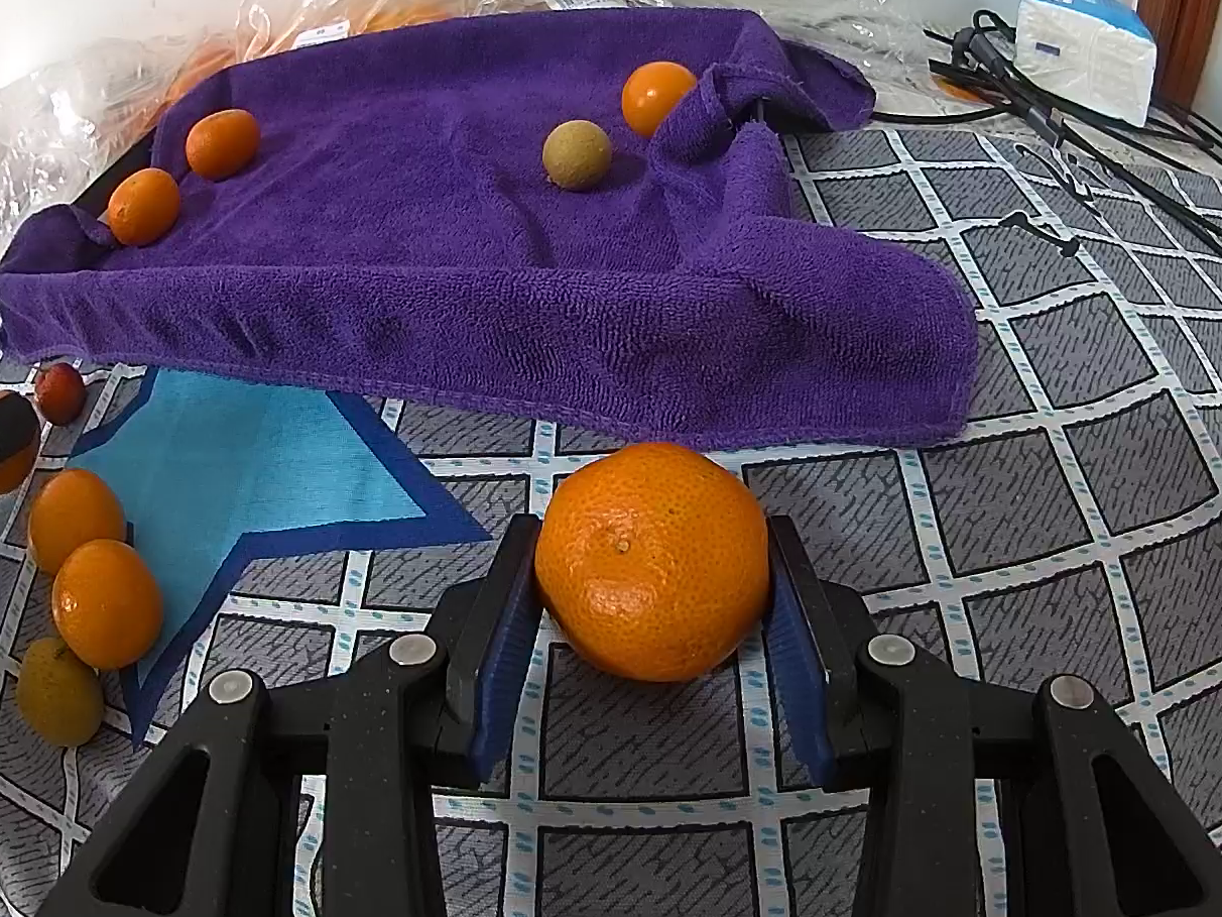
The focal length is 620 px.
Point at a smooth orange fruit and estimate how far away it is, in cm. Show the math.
Pixel: (652, 541)
Edge pixels: (535, 562), (767, 562)
Span in the image = 767 − 535 = 232 px
Real span ≈ 3.8 cm
Depth = focal length × real span / span in the image = 620 × 3.8 / 232 = 10.2 cm
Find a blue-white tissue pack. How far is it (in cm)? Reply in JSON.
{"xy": [1084, 44], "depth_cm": 25.0}
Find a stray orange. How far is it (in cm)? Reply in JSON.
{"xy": [652, 90], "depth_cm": 21.1}
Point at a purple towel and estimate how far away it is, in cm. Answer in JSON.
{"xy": [395, 244], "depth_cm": 19.4}
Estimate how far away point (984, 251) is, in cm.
17.8
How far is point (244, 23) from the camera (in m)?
0.32
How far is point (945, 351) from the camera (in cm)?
13.2
